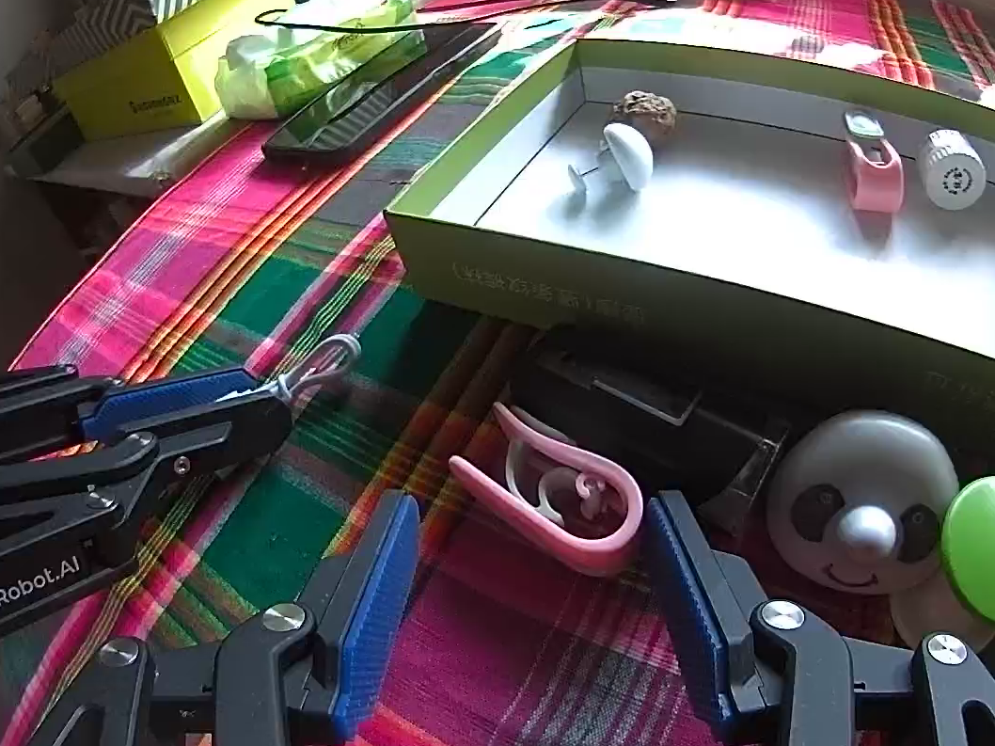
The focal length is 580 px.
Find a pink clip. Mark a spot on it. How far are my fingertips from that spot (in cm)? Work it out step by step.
Where the fingertips would meet: at (530, 519), depth ~ 12.9 cm
Pink clip: at (585, 473), depth ~ 12.5 cm
Forward = object depth - fingertip depth = 12.5 - 12.9 = -0.4 cm
Right of the fingertips ~ 1.2 cm
Down from the fingertips ~ -1.1 cm
Distance = sqrt(forward**2 + right**2 + down**2) = sqrt((-0.4)**2 + 1.2**2 + (-1.1)**2) = 1.7 cm
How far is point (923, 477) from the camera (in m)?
0.097
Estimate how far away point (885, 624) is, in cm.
10.2
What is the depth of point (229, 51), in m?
0.305
